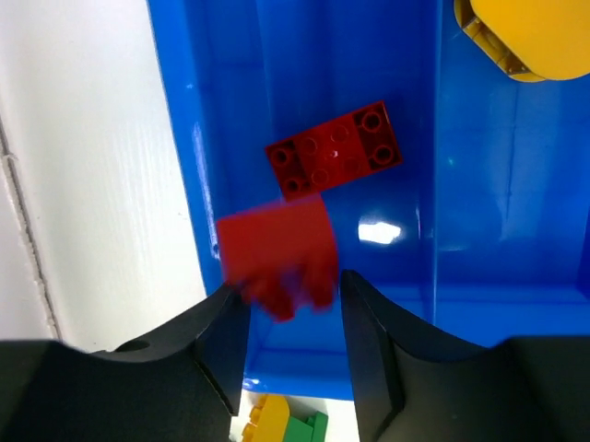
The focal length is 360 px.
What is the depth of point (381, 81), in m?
0.180
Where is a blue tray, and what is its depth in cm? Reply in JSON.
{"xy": [486, 200], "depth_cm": 18.9}
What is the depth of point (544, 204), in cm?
18.4
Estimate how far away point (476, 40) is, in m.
0.158
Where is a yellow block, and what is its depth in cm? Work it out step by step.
Location: (269, 414)
Endpoints: (250, 418), (288, 418)
Size in the image = 288 - 250 = 38 px
Real size ≈ 2.6 cm
Depth = focal length × real size / size in the image = 360 × 2.6 / 38 = 24.6 cm
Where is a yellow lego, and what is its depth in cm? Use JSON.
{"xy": [536, 39], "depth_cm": 13.5}
